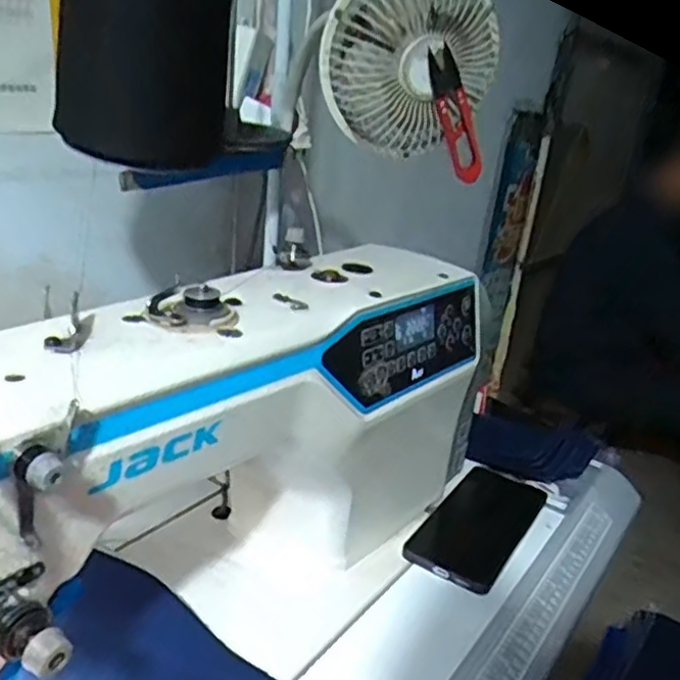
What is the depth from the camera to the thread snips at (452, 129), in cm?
46.7
